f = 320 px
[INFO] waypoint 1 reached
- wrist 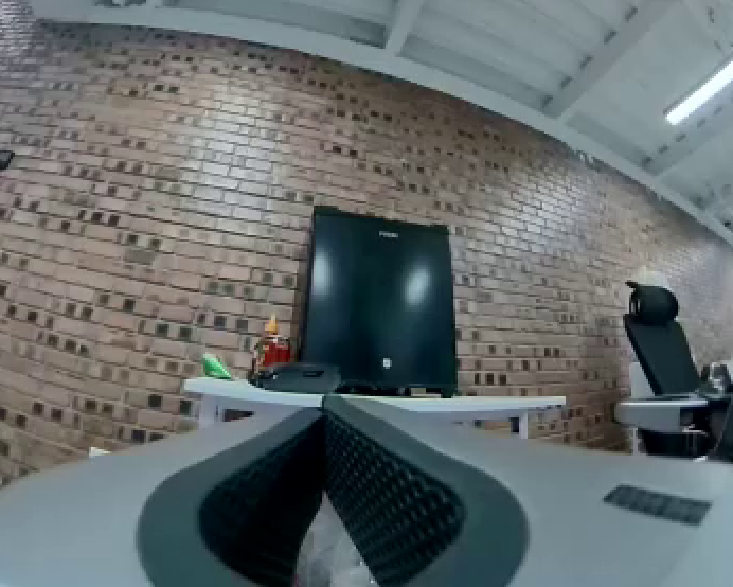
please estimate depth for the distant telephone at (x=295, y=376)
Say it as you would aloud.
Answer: fifty-eight centimetres
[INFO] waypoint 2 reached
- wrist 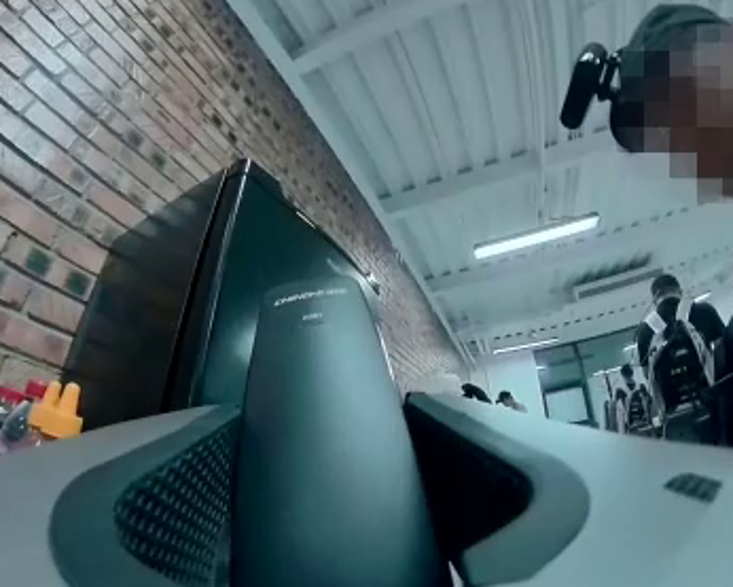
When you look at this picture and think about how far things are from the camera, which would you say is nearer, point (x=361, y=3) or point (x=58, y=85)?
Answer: point (x=58, y=85)
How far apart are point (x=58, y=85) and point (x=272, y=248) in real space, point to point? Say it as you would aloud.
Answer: fifty-nine centimetres
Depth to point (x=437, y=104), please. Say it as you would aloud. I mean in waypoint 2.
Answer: one hundred ninety-five centimetres
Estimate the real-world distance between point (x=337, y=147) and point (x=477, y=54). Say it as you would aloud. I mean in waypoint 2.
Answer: one hundred seven centimetres
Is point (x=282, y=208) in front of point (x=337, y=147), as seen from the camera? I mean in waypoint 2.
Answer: yes
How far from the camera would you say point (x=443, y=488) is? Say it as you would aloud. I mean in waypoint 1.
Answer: seven centimetres
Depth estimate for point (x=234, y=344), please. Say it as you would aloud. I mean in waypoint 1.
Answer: one hundred two centimetres
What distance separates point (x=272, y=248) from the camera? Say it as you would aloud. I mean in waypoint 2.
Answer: thirty-seven centimetres
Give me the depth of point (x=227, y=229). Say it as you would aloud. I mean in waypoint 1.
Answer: one hundred nine centimetres
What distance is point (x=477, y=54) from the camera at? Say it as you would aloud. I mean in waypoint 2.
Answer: one hundred sixty-three centimetres
